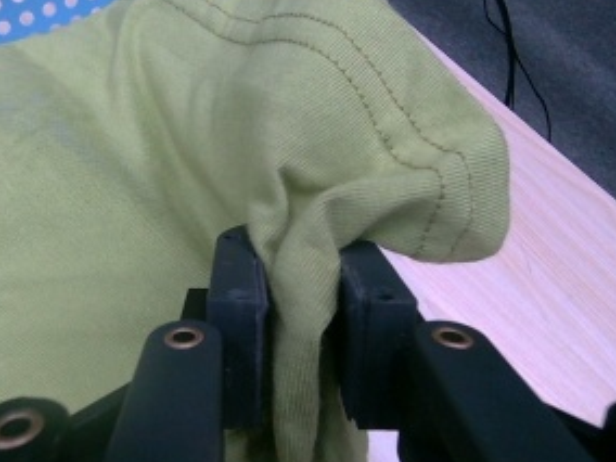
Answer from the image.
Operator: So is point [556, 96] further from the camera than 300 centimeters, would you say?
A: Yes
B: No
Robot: B
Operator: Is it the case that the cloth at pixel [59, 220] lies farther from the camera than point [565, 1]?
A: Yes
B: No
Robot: B
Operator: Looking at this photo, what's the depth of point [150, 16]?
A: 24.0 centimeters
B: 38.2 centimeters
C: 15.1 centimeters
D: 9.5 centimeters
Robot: C
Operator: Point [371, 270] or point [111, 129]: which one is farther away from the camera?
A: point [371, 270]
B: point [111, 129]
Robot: B
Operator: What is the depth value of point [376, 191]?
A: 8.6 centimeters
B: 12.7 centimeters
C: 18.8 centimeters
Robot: A
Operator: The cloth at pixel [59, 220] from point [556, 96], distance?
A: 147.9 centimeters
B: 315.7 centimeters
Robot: A
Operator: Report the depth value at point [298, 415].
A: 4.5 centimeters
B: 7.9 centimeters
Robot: B
